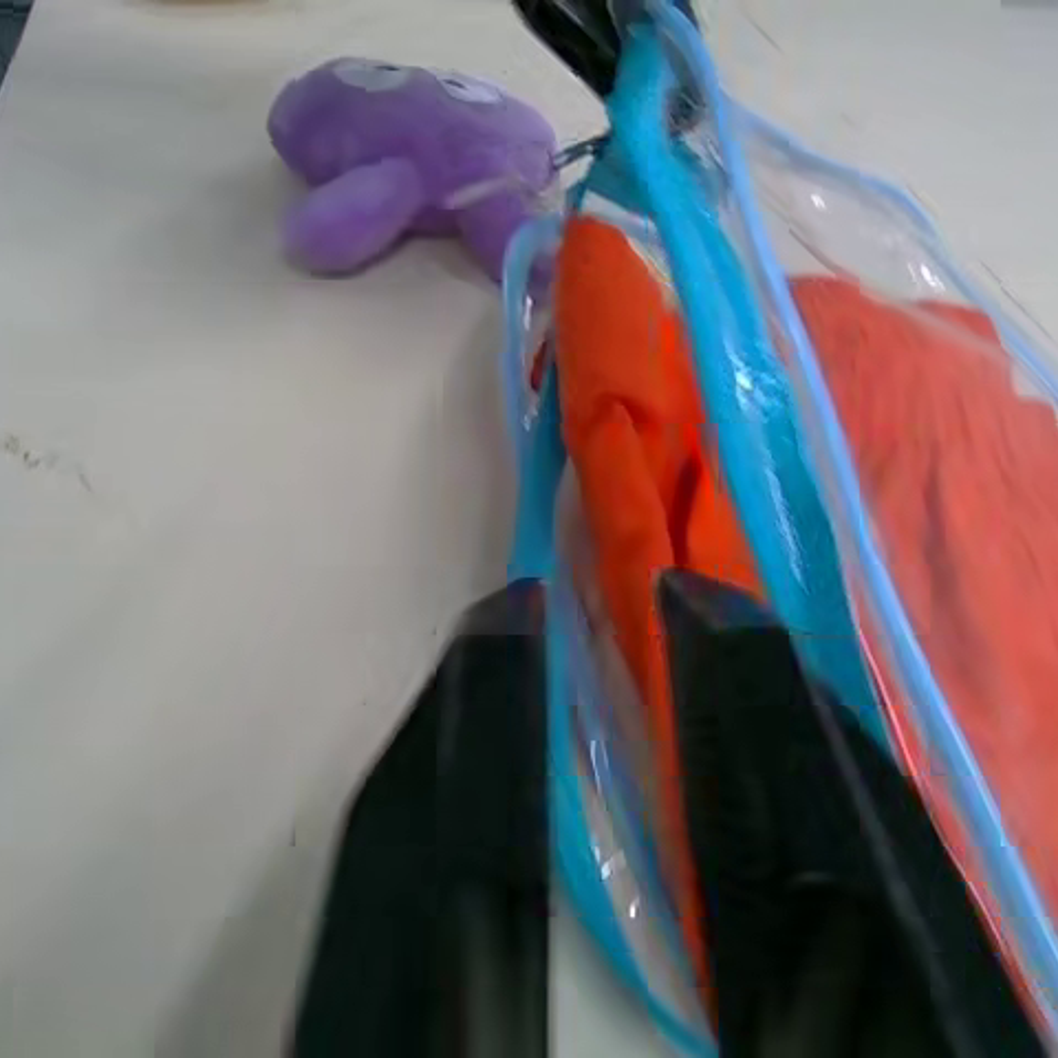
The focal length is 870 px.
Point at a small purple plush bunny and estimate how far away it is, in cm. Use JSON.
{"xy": [397, 148], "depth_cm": 27.9}
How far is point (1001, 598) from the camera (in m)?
0.216
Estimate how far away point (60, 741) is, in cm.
17.0
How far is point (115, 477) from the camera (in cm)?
21.9
